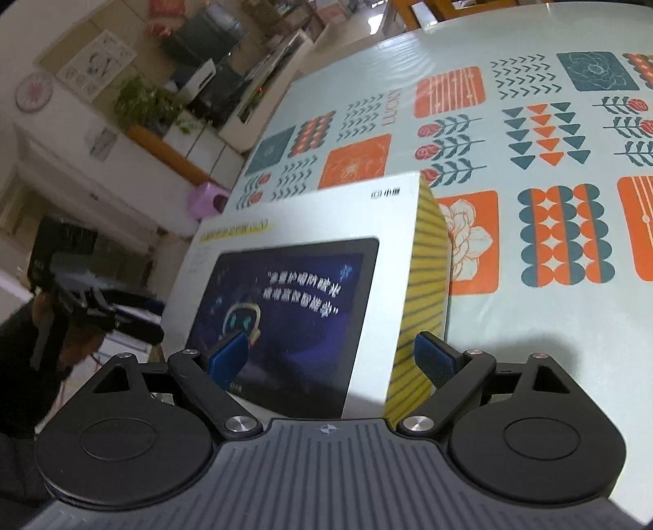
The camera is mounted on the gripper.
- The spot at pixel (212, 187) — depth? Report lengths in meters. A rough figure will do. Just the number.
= 2.2
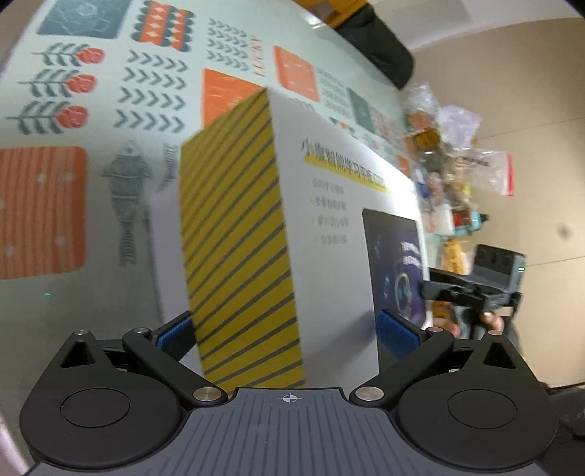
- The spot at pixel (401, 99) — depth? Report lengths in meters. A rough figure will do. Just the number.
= 0.9
